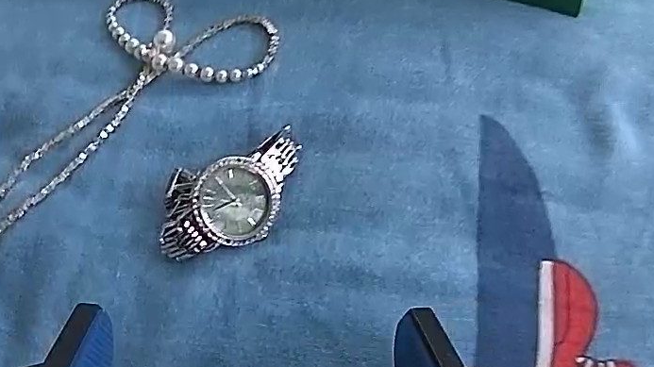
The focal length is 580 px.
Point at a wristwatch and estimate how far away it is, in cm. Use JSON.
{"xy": [227, 204], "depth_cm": 15.9}
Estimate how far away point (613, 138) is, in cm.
15.4
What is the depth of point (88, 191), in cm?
17.7
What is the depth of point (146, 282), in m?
0.154
